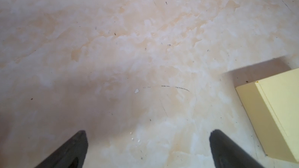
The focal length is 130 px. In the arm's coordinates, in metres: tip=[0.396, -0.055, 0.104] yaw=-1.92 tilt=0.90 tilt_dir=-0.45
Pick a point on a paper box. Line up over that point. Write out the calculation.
Paper box: at (295, 110)
Where the gripper would land: (140, 133)
Gap right in the picture ≈ 0.222 m
Gap up in the picture ≈ 0.025 m
Picture right, in the arm's axes = (cos(yaw), sin(yaw)) = (cos(-1.92), sin(-1.92)) = (-0.342, -0.940)
Picture up, in the arm's axes = (-sin(yaw), cos(yaw)) = (0.940, -0.342)
Move = gap right * picture right + gap up * picture up = 0.222 * (-0.342, -0.940) + 0.025 * (0.940, -0.342) = (-0.052, -0.217) m
Goal = tip + move = (0.396, -0.055) + (-0.052, -0.217) = (0.344, -0.272) m
Distance to move = sqrt((-0.052)^2 + (-0.217)^2) = 0.223 m
Lined up already (within 0.02 m)? 0.223 >= 0.02, so no
